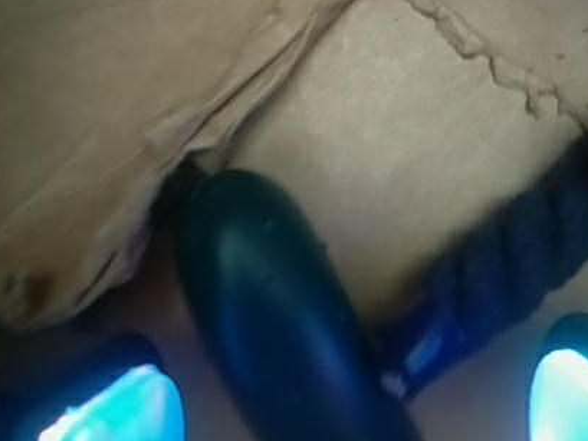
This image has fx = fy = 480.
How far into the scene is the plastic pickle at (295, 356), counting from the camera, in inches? 2.8
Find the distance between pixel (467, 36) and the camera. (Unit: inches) 3.2
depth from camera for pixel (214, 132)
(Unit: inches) 3.1
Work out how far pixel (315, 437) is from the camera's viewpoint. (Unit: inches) 2.8
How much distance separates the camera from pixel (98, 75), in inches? 3.3
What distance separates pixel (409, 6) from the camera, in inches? 3.2
